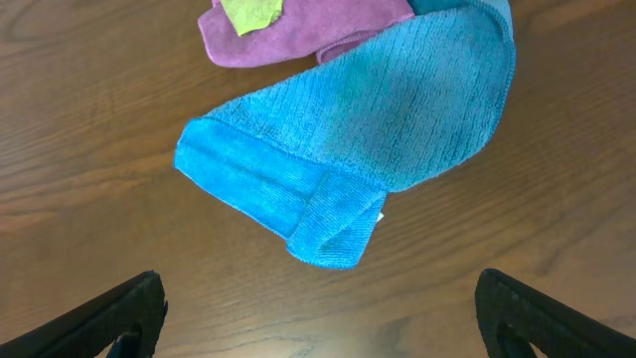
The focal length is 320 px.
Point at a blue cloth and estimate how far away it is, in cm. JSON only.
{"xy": [341, 135], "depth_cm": 26.3}
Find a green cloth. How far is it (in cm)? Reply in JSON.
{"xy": [245, 23], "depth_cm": 27.2}
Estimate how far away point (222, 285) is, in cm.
27.4
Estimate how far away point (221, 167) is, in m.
0.289
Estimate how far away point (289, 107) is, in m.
0.283
